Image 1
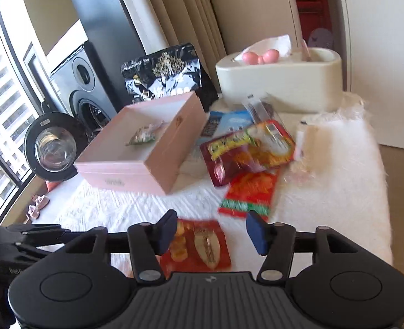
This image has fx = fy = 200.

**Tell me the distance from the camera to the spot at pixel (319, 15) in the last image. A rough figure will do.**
719 mm

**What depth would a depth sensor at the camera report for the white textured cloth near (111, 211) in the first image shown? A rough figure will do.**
309 mm

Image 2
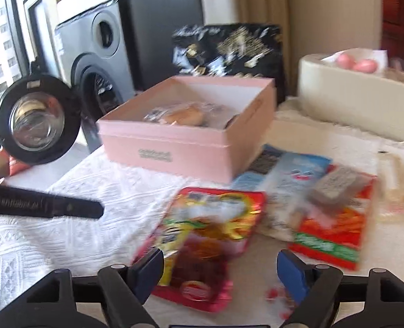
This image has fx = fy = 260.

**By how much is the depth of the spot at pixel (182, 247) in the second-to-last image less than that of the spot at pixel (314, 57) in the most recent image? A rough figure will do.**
189 mm

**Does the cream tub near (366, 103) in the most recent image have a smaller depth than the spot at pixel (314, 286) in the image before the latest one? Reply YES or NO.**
NO

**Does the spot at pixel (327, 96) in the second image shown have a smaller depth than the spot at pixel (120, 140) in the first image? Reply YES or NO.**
YES

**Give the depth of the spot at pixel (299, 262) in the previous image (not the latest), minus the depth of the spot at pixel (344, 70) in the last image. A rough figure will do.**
-158 mm

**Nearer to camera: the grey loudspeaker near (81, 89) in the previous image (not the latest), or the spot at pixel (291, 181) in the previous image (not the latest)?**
The spot at pixel (291, 181) in the previous image (not the latest)

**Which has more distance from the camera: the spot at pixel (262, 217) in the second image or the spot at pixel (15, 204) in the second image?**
The spot at pixel (262, 217) in the second image

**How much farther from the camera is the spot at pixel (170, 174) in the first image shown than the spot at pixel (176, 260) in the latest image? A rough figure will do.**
118 mm

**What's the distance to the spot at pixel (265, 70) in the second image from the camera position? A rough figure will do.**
432 mm

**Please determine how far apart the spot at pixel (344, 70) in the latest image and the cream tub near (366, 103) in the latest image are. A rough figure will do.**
60 mm

